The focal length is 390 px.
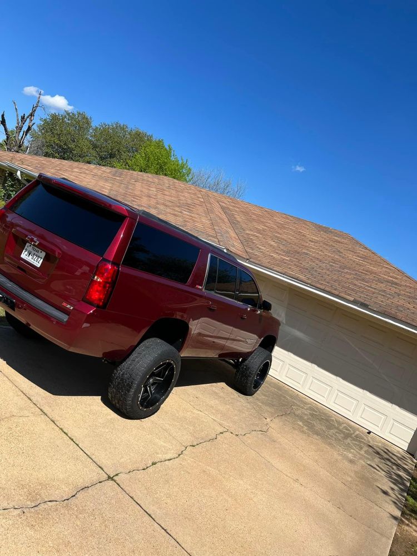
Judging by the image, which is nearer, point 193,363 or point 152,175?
point 193,363

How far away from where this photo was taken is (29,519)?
246cm

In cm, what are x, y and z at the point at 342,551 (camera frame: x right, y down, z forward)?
(121, 247, 357)

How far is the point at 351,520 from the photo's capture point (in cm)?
421

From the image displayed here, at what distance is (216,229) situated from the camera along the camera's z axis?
10.2 m

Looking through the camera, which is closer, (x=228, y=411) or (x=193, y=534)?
(x=193, y=534)

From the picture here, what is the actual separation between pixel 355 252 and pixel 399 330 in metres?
5.27

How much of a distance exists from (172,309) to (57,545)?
2274 mm

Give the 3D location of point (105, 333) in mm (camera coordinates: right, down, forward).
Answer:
(-939, 504, 3586)

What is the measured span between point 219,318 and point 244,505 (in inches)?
85.8

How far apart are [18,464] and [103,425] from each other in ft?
3.46

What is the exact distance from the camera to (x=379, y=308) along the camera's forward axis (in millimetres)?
7840

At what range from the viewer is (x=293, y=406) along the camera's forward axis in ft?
24.6

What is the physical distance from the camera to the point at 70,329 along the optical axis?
3.42 meters

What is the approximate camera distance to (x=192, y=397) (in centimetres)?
562

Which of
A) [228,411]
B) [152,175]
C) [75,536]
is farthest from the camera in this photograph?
[152,175]

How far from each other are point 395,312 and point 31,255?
6.79 m

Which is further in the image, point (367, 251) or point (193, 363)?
point (367, 251)

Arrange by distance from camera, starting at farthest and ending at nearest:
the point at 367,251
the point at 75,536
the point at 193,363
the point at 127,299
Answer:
the point at 367,251 → the point at 193,363 → the point at 127,299 → the point at 75,536

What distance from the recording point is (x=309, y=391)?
8.83 m

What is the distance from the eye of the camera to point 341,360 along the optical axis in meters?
8.61

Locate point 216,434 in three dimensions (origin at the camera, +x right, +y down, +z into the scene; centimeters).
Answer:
(9, 188, 473)

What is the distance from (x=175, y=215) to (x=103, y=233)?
696 cm
